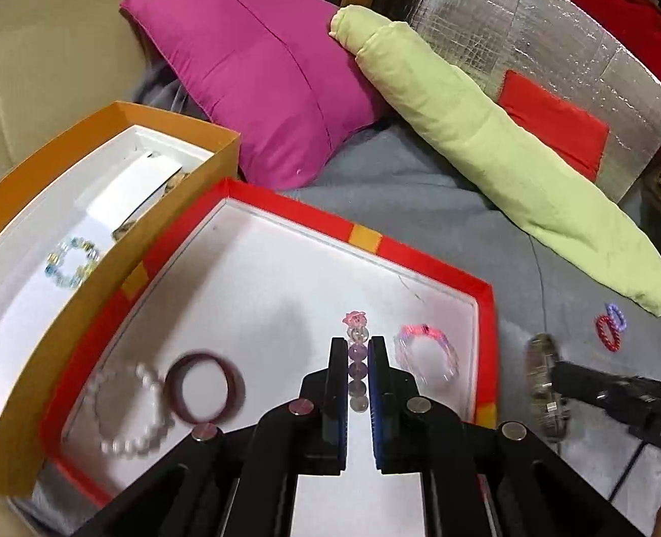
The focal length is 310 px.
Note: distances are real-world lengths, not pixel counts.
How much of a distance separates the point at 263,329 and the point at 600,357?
1.340 ft

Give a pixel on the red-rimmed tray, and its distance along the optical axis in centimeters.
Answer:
(363, 236), 25.9 centimeters

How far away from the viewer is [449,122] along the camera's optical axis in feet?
1.160

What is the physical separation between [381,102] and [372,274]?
287 millimetres

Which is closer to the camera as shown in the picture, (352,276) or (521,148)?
(352,276)

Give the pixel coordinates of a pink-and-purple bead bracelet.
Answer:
(357, 359)

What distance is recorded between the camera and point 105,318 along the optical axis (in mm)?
164

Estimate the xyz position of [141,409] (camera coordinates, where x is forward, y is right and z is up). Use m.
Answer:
(0.153, -0.120, -0.087)

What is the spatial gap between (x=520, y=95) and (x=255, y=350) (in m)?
0.974

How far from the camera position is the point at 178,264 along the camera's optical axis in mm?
224

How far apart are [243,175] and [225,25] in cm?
18.9

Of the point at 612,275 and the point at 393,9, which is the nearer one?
the point at 612,275

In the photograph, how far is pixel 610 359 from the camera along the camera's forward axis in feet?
0.911

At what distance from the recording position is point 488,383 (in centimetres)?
19.2

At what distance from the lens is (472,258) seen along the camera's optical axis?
0.325 m

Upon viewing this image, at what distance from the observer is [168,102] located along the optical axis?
32.8 centimetres

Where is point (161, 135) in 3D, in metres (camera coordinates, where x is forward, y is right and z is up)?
(0.268, -0.179, 0.137)

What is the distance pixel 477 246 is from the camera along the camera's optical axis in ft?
1.128

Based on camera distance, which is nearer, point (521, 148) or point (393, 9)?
point (521, 148)
